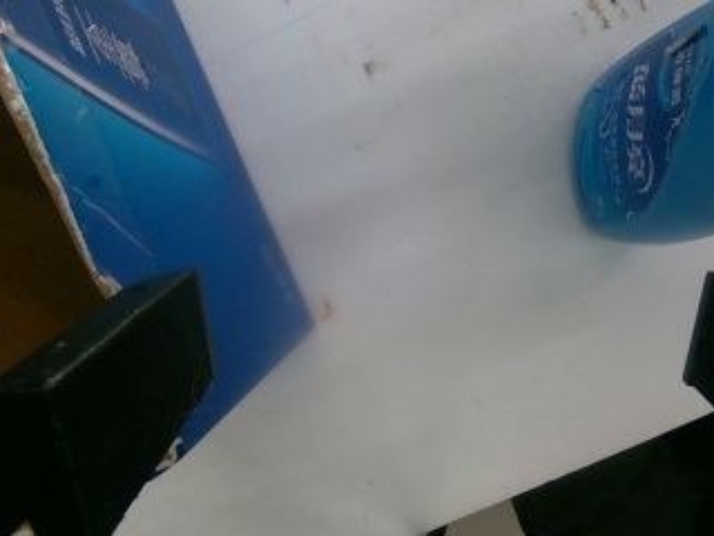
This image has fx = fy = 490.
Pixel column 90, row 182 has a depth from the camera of 5.0 inches.
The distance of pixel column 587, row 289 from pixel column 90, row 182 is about 9.5 inches.
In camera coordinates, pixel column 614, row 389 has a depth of 10.4 inches.
